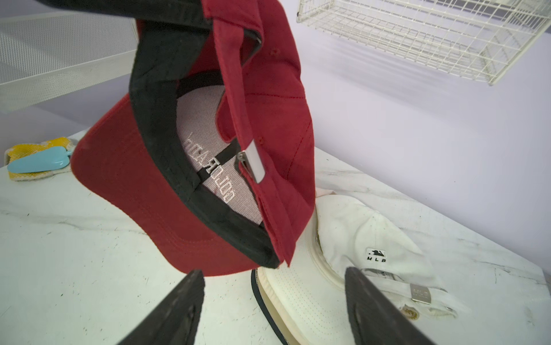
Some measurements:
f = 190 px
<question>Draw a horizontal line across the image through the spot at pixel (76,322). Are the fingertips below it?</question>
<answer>no</answer>
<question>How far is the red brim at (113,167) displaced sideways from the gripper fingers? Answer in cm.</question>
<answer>11.8 to the left</answer>
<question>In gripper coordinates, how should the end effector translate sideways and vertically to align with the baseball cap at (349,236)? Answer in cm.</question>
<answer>13.8 to the right / 17.3 down</answer>
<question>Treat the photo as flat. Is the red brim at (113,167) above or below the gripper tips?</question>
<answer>above</answer>
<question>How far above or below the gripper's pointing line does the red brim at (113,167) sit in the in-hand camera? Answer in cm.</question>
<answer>2.5 up</answer>
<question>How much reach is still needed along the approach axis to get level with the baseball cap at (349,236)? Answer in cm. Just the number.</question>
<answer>20.2</answer>
